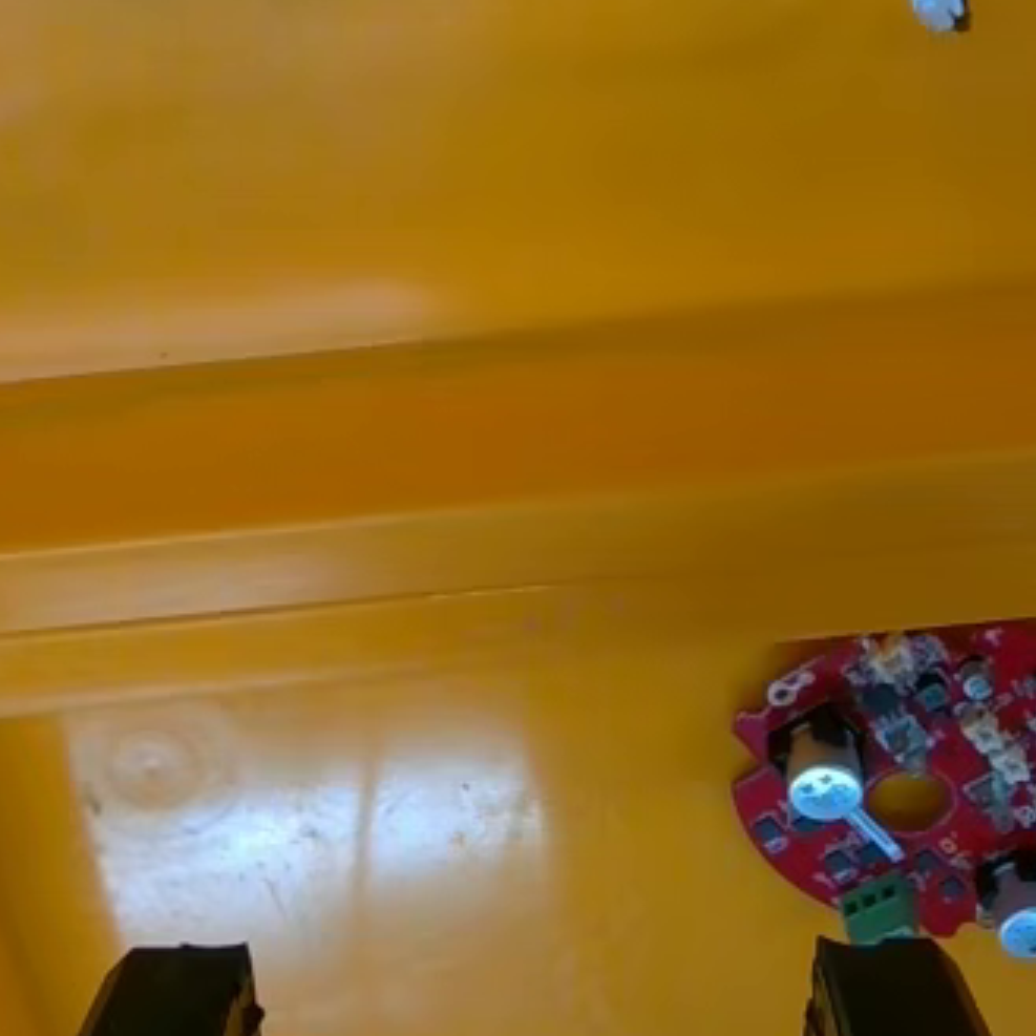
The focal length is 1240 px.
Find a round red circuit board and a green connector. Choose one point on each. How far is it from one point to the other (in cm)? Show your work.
Round red circuit board: at (1006, 738), depth: about 26.7 cm
Green connector: at (886, 908), depth: about 28.6 cm
Offset in the image plane: about 4.9 cm
Depth offset = 28.6 - 26.7 = 1.9 cm
Distance = sqrt(offset in the image plane^2 + depth offset^2) = sqrt(4.9^2 + 1.9^2) = 5.3 cm
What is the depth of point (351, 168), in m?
0.234
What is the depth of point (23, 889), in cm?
29.6
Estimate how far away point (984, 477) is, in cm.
18.9
